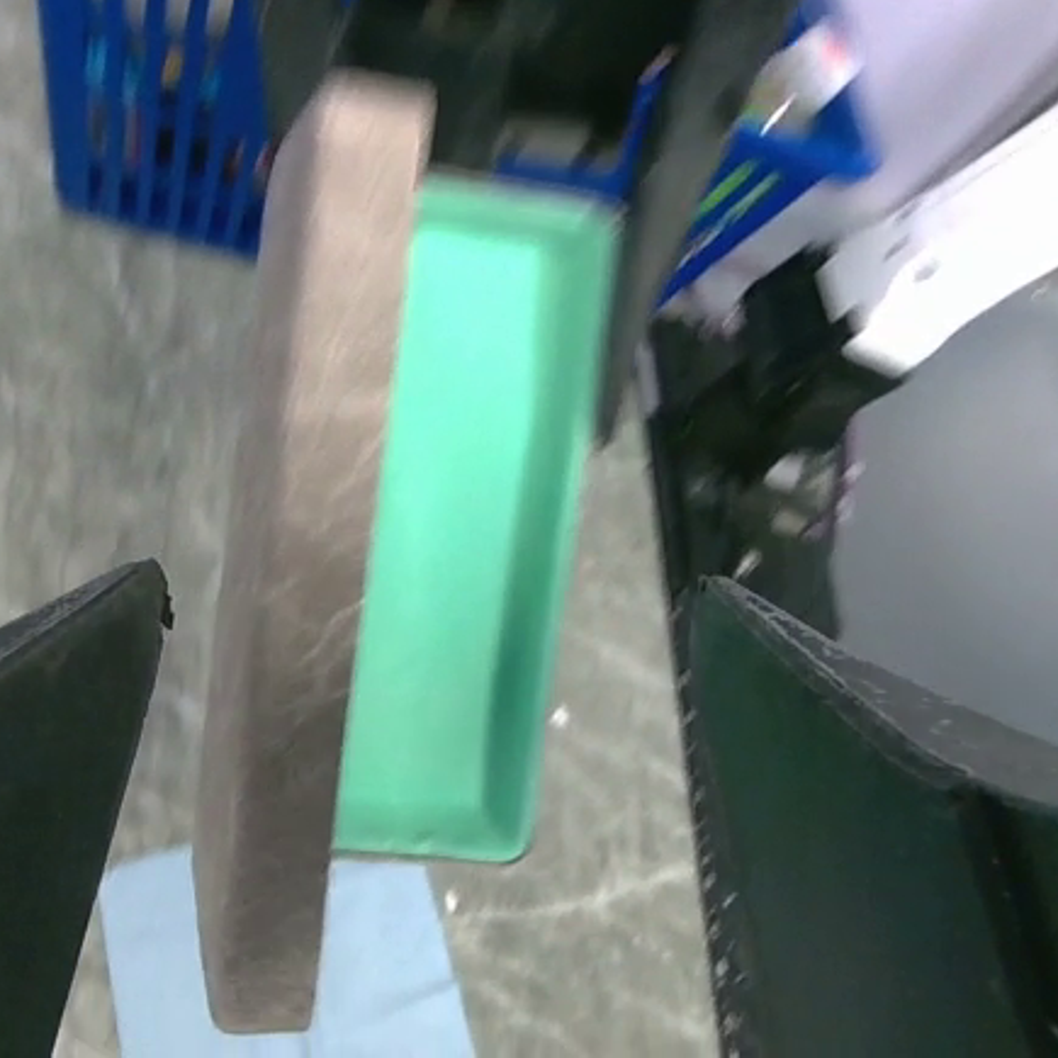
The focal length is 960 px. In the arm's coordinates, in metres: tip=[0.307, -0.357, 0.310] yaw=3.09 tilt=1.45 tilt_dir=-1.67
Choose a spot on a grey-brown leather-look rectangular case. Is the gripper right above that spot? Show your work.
Grey-brown leather-look rectangular case: pixel (351, 159)
Spot straight below the gripper: (188, 879)
Error right in the image ≈ -0.026 m (measured parallel to the ground, though from here the point appears right of the landing spot)
Error up in the image ≈ 0.052 m
Image right, in the arm's axes = (cos(yaw), sin(yaw)) = (cos(3.09), sin(3.09)) = (-0.999, 0.052)
Image up, in the arm's axes = (-sin(yaw), cos(yaw)) = (-0.052, -0.999)
Move = error right * image right + error up * image up = -0.026 * (-0.999, 0.052) + 0.052 * (-0.052, -0.999) = (0.023, -0.053) m
New position = tip + move = (0.307, -0.357) + (0.023, -0.053) = (0.330, -0.410) m
Distance to move = sqrt(0.023^2 + (-0.053)^2) = 0.058 m
Lined up (within 0.02 m)? 0.058 >= 0.02, so no
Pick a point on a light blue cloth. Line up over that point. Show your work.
Light blue cloth: pixel (387, 998)
Spot straight below the gripper: (188, 879)
Error right in the image ≈ 0.087 m
Error up in the image ≈ -0.039 m
Image right, in the arm's axes = (cos(yaw), sin(yaw)) = (cos(3.09), sin(3.09)) = (-0.999, 0.052)
Image up, in the arm's axes = (-sin(yaw), cos(yaw)) = (-0.052, -0.999)
Move = error right * image right + error up * image up = 0.087 * (-0.999, 0.052) + (-0.039) * (-0.052, -0.999) = (-0.085, 0.043) m
New position = tip + move = (0.307, -0.357) + (-0.085, 0.043) = (0.222, -0.314) m
Distance to move = sqrt((-0.085)^2 + 0.043^2) = 0.095 m
Lined up to begin with (within 0.02 m)? 0.095 >= 0.02, so no
